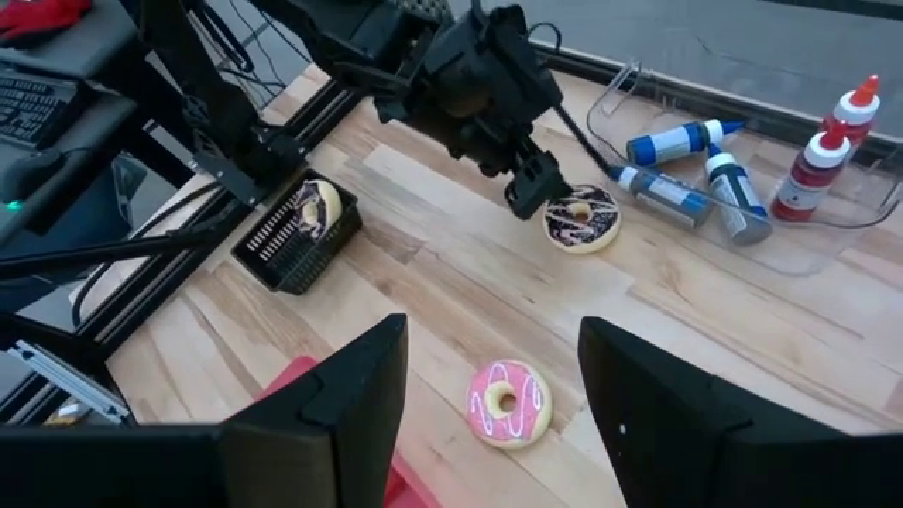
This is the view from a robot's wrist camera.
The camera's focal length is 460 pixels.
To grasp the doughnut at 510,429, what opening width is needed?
7.8 cm.
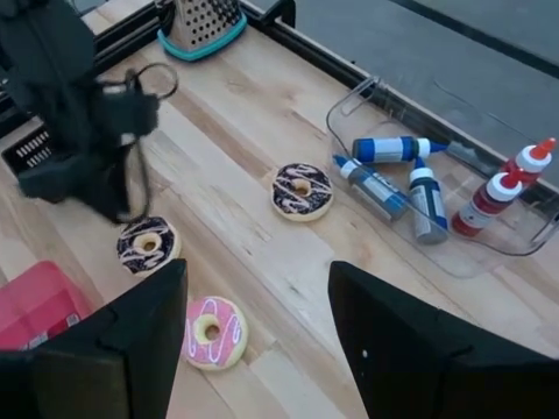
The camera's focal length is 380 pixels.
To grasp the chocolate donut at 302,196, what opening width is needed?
7.9 cm.
